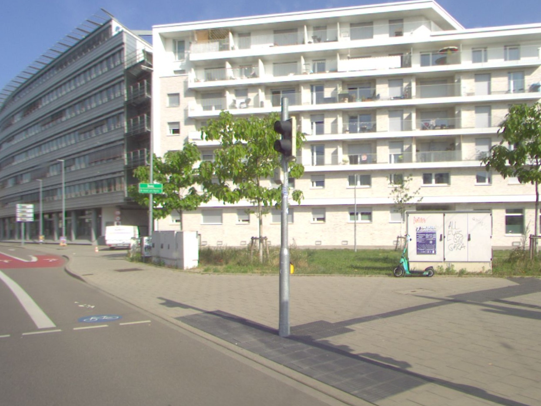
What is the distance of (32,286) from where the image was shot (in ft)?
42.0

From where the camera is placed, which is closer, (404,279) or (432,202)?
(404,279)

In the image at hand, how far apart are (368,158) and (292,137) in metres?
35.4

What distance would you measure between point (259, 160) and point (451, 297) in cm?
1136

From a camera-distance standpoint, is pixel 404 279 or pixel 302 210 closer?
pixel 404 279

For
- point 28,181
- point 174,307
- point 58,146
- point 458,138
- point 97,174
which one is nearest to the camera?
point 174,307

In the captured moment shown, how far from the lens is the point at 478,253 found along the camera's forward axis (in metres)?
12.5

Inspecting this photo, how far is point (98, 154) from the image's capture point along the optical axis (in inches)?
2037

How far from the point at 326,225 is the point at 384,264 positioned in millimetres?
23191

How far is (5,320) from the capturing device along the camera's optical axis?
7820mm

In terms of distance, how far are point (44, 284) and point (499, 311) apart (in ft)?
40.7

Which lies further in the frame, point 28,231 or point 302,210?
point 28,231

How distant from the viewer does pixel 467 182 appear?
36625mm

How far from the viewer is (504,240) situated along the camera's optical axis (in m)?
35.9

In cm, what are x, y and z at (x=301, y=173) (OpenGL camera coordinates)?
(121, 107, -1621)

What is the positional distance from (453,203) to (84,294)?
34.4 meters

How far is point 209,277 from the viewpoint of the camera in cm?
1355

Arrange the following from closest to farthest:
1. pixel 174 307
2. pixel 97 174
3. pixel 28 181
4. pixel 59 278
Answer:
pixel 174 307, pixel 59 278, pixel 97 174, pixel 28 181

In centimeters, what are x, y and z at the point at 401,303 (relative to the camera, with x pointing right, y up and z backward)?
(264, -194, -828)

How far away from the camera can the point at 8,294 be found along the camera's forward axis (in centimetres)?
1105

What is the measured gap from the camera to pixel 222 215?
4316cm

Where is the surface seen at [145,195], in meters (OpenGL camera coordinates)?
(-6.64, 0.36, -23.70)

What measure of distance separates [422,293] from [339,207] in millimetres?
30797
